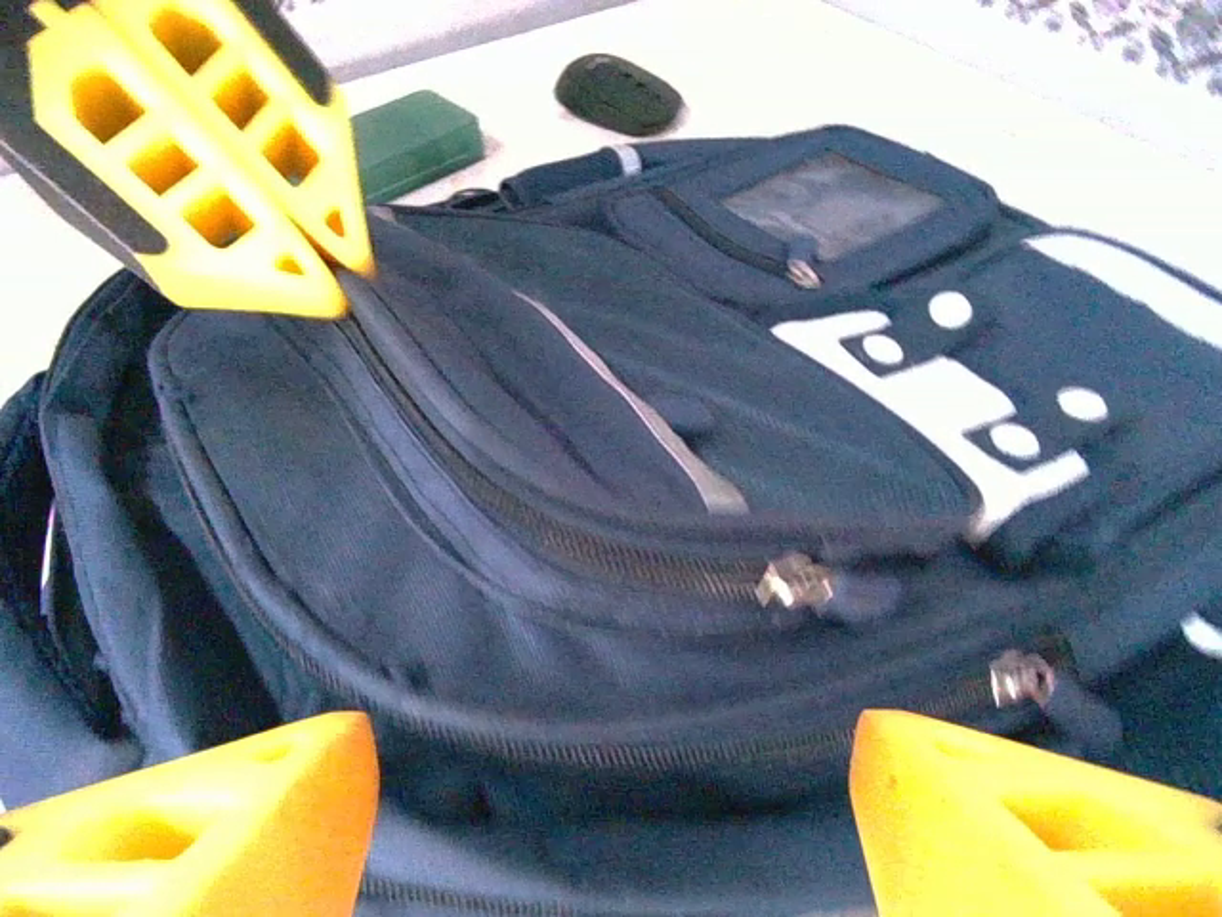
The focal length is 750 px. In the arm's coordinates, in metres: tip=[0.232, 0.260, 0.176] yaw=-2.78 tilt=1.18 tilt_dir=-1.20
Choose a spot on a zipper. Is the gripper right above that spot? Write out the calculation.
Zipper: at (795, 266)
Where the gripper would land: below the picture
Error right in the picture ≈ 0.075 m
Error up in the picture ≈ 0.237 m
Picture right, in the arm's axes = (cos(yaw), sin(yaw)) = (cos(-2.78), sin(-2.78)) = (-0.935, -0.354)
Picture up, in the arm's axes = (-sin(yaw), cos(yaw)) = (0.354, -0.935)
Move = error right × picture right + error up × picture up = 0.075 × (-0.935, -0.354) + 0.237 × (0.354, -0.935) = (0.014, -0.248) m
New position = tip + move = (0.232, 0.260) + (0.014, -0.248) = (0.246, 0.012) m
Length of the move = √(0.014² + (-0.248)²) = 0.248 m
Lined up (within 0.02 m)? 0.248 ≥ 0.02, so no
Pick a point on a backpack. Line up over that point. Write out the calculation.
Backpack: at (957, 386)
Where the gripper would land: below the picture
Error right in the picture ≈ 0.120 m
Error up in the picture ≈ 0.161 m
Picture right, in the arm's axes = (cos(yaw), sin(yaw)) = (cos(-2.78), sin(-2.78)) = (-0.935, -0.354)
Picture up, in the arm's axes = (-sin(yaw), cos(yaw)) = (0.354, -0.935)
Move = error right × picture right + error up × picture up = 0.120 × (-0.935, -0.354) + 0.161 × (0.354, -0.935) = (-0.055, -0.193) m
New position = tip + move = (0.232, 0.260) + (-0.055, -0.193) = (0.177, 0.067) m
Length of the move = √((-0.055)² + (-0.193)²) = 0.201 m
Lined up before the move (within 0.02 m)? 0.201 ≥ 0.02, so no
